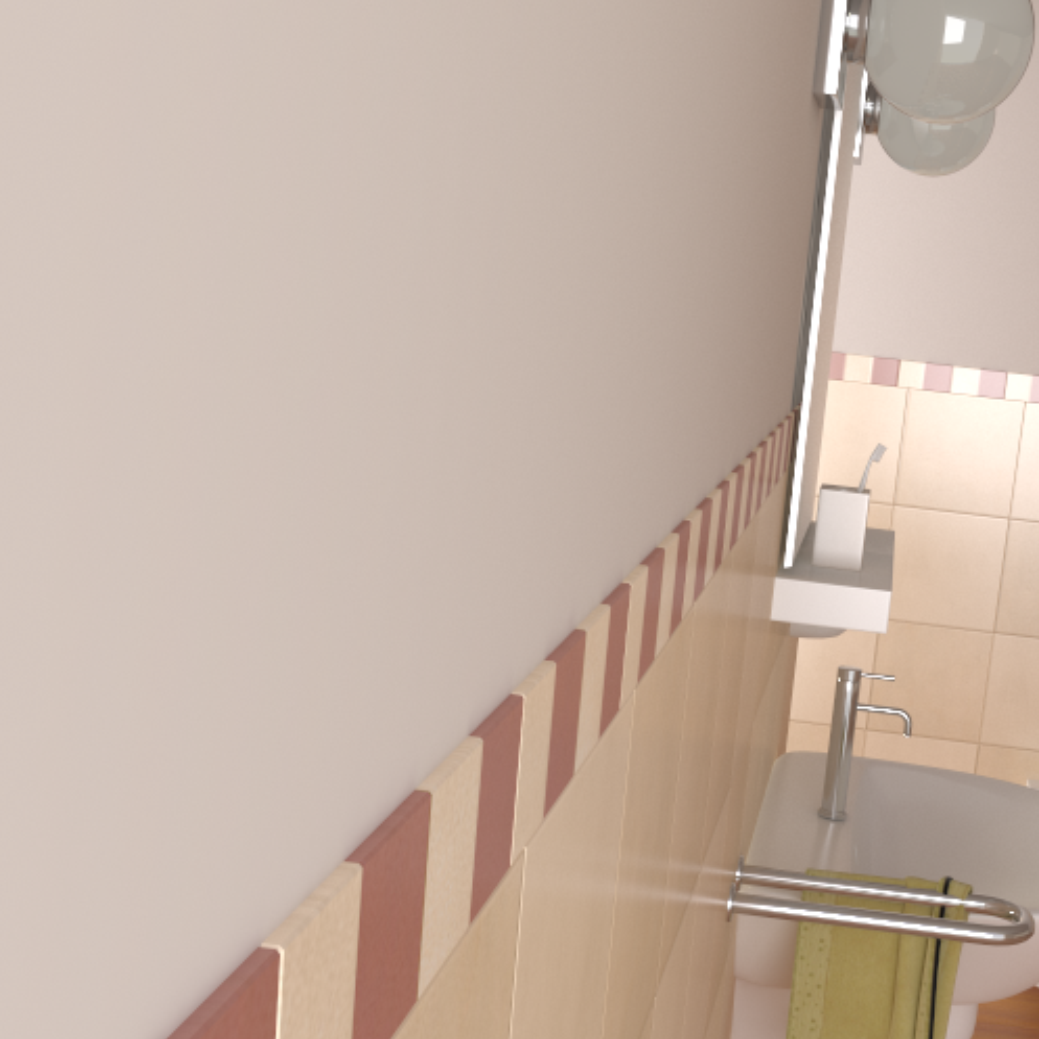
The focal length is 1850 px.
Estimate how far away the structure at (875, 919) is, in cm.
201.4
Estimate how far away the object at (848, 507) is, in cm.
222.2
